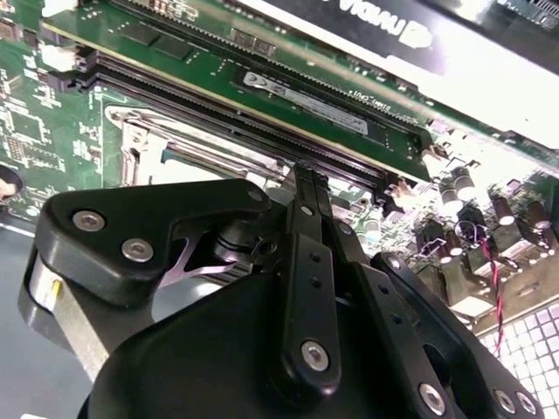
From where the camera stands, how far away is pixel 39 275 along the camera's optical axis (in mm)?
74

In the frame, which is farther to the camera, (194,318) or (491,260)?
(491,260)

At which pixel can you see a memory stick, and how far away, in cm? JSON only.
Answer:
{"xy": [288, 92], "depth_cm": 12.3}

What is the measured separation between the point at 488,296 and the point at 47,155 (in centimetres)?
24.4

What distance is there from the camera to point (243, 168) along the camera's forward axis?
166mm

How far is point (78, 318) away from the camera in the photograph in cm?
6.8

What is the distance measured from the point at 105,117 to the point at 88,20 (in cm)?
6.0

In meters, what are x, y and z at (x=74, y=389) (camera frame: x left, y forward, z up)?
(0.116, 0.196, -0.104)

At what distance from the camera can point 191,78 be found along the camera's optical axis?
0.356 feet

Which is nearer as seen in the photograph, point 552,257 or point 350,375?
point 350,375

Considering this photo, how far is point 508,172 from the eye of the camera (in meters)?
0.151

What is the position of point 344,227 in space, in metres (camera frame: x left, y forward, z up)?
(-0.024, 0.126, -0.007)

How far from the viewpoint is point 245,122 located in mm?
153

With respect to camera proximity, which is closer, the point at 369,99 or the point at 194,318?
the point at 194,318

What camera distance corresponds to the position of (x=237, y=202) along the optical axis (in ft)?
0.343

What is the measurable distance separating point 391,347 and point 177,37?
11.9 centimetres

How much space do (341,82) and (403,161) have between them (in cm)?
3.9

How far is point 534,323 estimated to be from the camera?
15.5 cm
